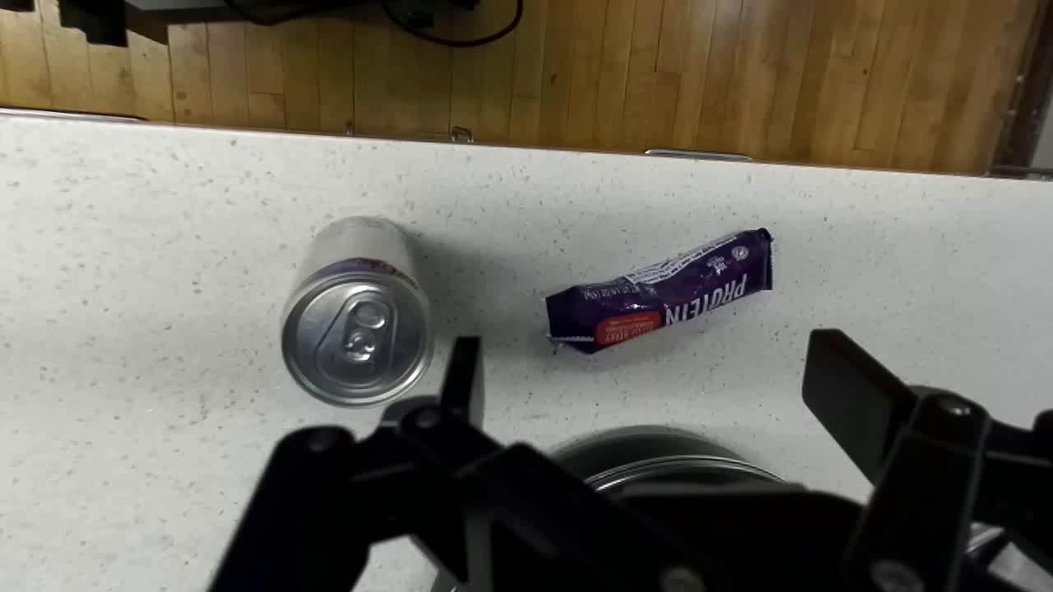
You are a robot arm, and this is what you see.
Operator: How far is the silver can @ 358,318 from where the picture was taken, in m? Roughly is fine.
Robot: 0.22 meters
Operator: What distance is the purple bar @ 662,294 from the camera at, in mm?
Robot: 342 millimeters
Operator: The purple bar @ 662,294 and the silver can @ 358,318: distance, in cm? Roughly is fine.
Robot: 19 centimeters
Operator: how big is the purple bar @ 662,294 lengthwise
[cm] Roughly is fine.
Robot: 14 centimeters
